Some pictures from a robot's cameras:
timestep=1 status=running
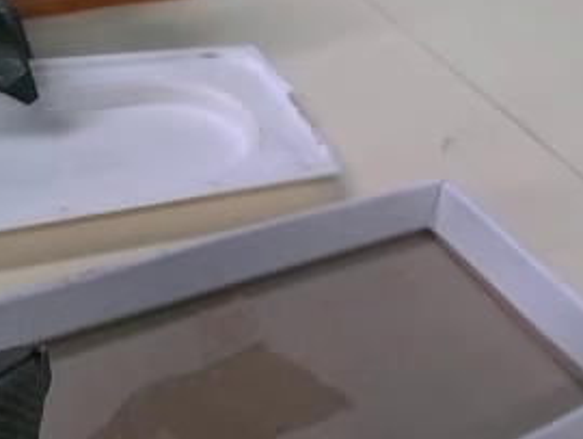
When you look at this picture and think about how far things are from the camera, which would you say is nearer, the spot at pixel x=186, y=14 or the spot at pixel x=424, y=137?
spot at pixel x=424, y=137
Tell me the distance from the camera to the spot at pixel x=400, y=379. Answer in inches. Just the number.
9.4
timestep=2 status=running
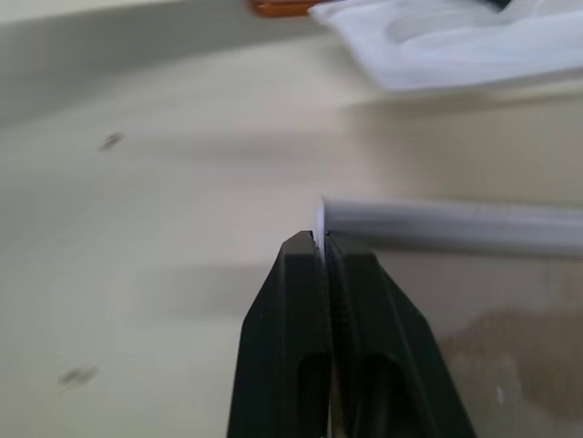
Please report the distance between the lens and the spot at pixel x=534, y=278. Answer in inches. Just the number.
4.0
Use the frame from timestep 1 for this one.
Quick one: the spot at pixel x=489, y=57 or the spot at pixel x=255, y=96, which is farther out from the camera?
spot at pixel x=489, y=57
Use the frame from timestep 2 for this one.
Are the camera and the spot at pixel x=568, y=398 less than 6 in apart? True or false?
True
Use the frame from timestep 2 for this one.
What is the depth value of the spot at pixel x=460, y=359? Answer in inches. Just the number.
3.5
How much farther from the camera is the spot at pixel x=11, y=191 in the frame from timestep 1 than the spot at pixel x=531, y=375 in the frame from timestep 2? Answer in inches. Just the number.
7.5
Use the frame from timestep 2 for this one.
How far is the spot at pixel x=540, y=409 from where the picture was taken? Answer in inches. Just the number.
3.4
